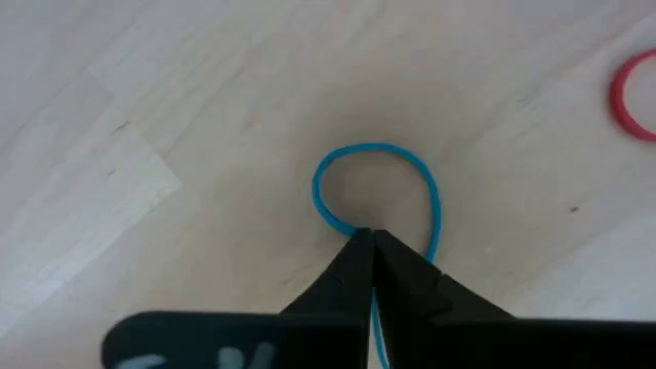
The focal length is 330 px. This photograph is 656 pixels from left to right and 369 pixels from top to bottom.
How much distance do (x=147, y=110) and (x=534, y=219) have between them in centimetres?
12.0

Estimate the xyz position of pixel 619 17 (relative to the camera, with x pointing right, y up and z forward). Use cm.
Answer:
(7.5, 4.4, 8.6)

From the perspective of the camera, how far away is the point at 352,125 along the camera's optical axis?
0.313 feet

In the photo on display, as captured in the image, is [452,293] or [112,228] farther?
[112,228]

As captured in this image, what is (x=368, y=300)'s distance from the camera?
0.209ft

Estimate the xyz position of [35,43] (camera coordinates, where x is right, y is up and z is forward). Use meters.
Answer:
(-0.087, 0.042, 0.096)

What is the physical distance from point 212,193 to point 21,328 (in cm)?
8.8

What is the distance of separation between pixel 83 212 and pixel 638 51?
0.168 meters

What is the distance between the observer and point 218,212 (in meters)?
0.103

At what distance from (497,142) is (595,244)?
0.043 m

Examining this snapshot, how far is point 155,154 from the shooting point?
0.101 m

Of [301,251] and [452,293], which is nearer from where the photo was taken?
[452,293]

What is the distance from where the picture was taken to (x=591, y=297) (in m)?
0.101

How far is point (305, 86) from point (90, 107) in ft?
0.215

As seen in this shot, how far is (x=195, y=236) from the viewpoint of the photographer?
105 mm

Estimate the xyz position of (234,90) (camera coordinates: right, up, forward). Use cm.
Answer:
(-2.8, 2.8, 9.6)

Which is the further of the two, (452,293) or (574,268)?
(574,268)

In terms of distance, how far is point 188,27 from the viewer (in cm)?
9.3

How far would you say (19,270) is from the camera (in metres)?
0.111

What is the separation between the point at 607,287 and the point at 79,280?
0.556 ft

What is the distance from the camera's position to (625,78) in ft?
0.290
